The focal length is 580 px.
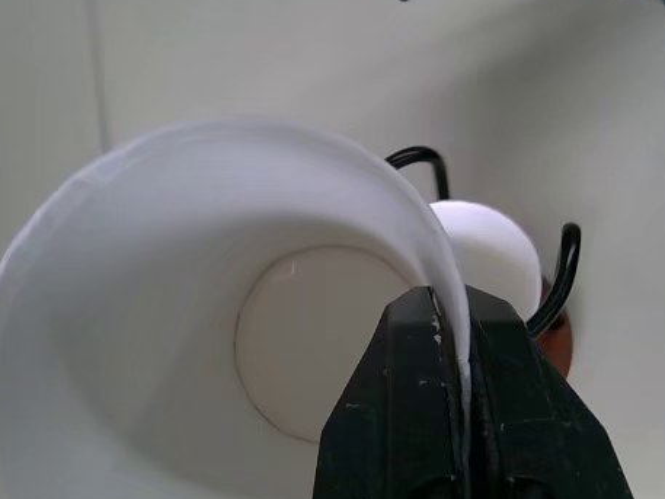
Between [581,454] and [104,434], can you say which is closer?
[581,454]

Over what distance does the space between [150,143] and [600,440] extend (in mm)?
70

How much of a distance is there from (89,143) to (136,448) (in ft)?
1.161

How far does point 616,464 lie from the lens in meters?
0.057

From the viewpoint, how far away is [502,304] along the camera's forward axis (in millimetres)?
78

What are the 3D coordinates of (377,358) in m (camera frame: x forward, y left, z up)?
(0.070, -0.006, -0.013)

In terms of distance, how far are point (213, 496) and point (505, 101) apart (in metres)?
0.297

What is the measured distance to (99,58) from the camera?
456mm

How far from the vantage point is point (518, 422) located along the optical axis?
2.39 inches

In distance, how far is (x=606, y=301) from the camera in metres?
0.277

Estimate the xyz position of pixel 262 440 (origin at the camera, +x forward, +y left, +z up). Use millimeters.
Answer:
(137, 16, -45)

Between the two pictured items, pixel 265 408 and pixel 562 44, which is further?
pixel 562 44

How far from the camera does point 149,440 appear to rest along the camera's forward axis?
114 millimetres

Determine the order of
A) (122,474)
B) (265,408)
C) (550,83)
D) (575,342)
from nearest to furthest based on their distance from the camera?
(122,474), (265,408), (575,342), (550,83)

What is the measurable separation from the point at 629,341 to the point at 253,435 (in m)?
0.208

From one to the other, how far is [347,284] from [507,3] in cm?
31.5

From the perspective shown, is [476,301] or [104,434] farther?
[104,434]

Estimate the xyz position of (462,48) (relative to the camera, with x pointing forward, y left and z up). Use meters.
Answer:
(0.370, -0.084, 0.131)

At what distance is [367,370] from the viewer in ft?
0.227

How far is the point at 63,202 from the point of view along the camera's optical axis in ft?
0.275

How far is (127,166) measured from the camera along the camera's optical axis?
86 millimetres

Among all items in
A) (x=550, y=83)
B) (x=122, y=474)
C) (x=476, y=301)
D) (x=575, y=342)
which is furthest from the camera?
(x=550, y=83)

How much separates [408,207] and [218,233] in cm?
5.4
